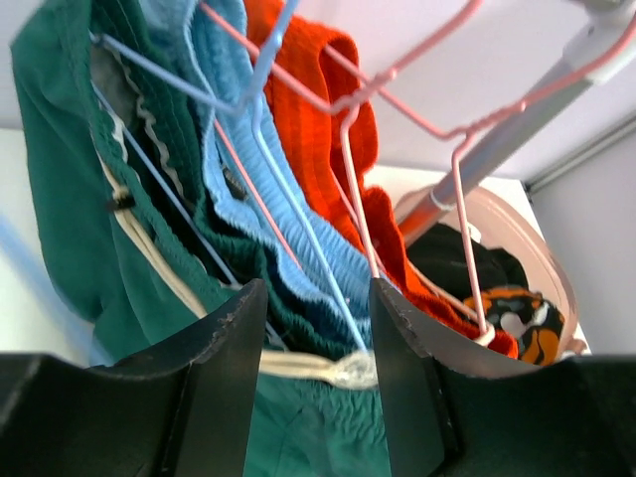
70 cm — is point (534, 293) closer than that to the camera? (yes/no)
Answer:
yes
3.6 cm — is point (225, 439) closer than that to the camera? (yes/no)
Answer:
no
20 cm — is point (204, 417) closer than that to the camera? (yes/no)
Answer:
yes
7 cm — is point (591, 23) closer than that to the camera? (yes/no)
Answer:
no
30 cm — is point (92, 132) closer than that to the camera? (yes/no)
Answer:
yes
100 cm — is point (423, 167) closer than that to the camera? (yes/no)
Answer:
yes
